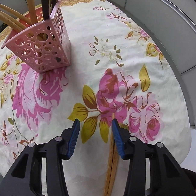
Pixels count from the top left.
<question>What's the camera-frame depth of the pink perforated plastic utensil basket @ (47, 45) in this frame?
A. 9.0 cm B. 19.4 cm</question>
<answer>A</answer>
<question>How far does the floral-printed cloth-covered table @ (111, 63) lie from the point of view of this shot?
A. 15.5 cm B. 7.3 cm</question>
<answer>A</answer>
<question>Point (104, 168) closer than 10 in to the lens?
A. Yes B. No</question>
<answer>A</answer>
